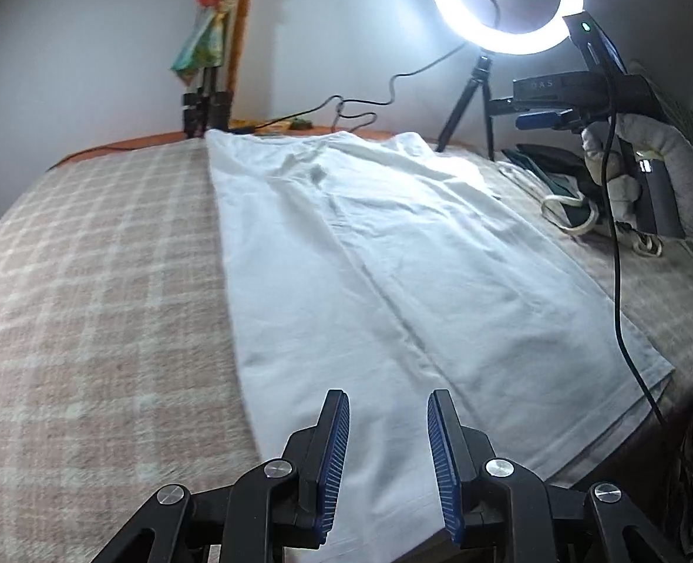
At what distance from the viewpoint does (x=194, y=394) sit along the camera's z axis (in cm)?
17.7

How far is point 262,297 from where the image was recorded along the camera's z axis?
240mm

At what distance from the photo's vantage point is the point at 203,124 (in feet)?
1.724

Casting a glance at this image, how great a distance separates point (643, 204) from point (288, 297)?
11.47 inches

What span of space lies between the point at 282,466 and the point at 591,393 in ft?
0.746

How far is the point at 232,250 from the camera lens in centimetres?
27.8

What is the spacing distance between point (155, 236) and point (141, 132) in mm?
403

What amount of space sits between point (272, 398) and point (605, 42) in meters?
0.367

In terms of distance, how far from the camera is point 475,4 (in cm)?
47.7

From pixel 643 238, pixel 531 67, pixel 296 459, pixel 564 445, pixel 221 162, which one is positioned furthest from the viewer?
pixel 531 67

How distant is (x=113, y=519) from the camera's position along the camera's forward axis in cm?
11.4

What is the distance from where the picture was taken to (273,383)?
0.609 feet

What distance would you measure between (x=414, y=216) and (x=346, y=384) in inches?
8.72

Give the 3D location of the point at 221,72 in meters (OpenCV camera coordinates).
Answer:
(-0.206, -0.333, 0.483)

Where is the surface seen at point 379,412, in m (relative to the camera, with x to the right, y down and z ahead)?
(0.016, 0.068, 0.179)

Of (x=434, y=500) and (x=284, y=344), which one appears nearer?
(x=434, y=500)

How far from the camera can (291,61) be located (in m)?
0.554

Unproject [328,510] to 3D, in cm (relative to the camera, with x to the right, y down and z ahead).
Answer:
(-0.6, 5.2, 7.1)

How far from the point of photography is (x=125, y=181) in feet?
1.256

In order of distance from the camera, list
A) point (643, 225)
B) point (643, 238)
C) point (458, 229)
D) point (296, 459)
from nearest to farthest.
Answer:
point (296, 459) < point (643, 225) < point (458, 229) < point (643, 238)

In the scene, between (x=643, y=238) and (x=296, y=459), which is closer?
(x=296, y=459)

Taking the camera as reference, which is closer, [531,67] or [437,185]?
[437,185]

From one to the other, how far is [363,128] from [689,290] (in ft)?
2.181
